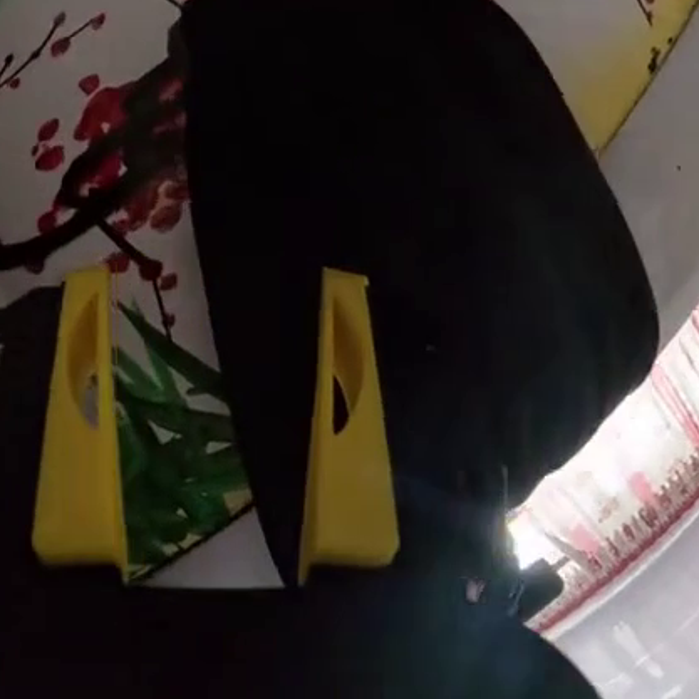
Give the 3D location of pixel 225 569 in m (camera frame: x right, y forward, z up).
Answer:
(-0.059, 0.231, -0.117)

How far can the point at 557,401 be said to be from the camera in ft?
0.646

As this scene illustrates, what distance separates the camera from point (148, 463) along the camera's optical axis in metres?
0.214

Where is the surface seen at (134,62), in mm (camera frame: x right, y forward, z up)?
(-90, 166, 126)

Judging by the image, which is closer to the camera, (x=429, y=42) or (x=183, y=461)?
(x=429, y=42)

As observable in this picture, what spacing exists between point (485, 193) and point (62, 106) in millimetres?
191

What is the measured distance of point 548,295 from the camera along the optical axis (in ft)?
0.608

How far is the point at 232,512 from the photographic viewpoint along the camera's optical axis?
22.2 centimetres

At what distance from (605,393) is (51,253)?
0.264 m

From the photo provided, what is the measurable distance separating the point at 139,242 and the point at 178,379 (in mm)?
64

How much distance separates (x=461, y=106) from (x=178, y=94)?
119 millimetres

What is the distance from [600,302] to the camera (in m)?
0.193

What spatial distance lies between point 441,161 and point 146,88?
130 millimetres

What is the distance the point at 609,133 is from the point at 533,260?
0.234 feet

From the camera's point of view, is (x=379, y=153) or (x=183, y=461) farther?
(x=183, y=461)

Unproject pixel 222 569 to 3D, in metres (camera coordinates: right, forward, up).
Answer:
(-0.061, 0.231, -0.118)

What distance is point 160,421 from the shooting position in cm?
20.8

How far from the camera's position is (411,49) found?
16.5 cm

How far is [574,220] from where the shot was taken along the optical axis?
183 millimetres

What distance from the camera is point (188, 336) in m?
0.197
